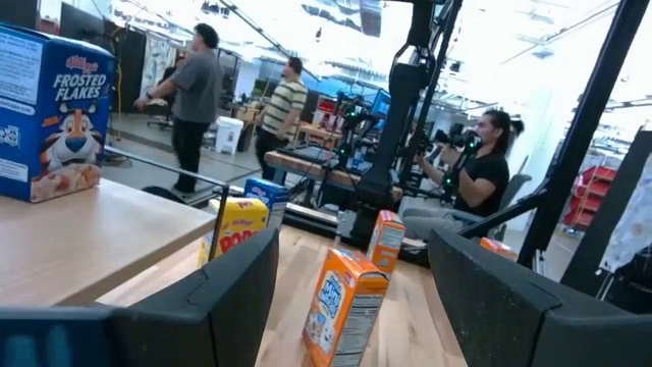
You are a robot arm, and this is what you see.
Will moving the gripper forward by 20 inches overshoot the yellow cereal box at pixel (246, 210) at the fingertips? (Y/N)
Y

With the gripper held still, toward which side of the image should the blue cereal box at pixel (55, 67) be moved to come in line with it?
Right

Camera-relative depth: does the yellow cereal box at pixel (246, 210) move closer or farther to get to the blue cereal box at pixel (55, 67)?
Closer

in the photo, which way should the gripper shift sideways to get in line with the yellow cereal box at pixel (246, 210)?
Left

